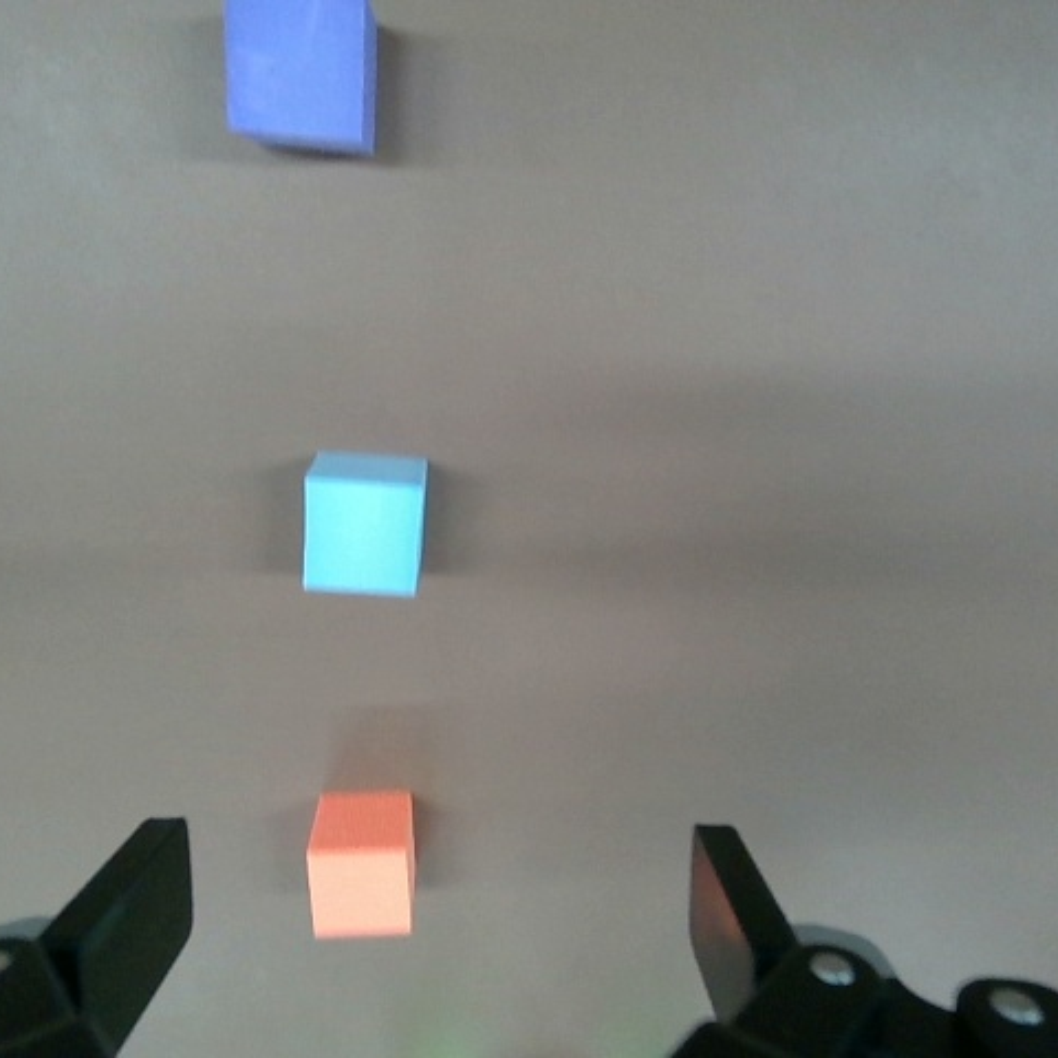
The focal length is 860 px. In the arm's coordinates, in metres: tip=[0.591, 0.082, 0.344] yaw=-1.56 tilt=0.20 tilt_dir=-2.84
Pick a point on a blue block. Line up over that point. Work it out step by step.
Blue block: at (303, 56)
Going straight down, the gripper lands at: (445, 455)
Error right in the image ~ -0.057 m
Error up in the image ~ 0.194 m
Image right, in the arm's axes = (cos(yaw), sin(yaw)) = (cos(-1.56), sin(-1.56)) = (0.011, -1.000)
Image up, in the arm's axes = (-sin(yaw), cos(yaw)) = (1.000, 0.011)
Move = error right * image right + error up * image up = -0.057 * (0.011, -1.000) + 0.194 * (1.000, 0.011) = (0.193, 0.059) m
Target = tip + move = (0.591, 0.082) + (0.193, 0.059) = (0.784, 0.141) m
Distance to move = sqrt(0.193**2 + 0.059**2) = 0.202 m
Lined up before the move (within 0.02 m)? 0.202 >= 0.02, so no
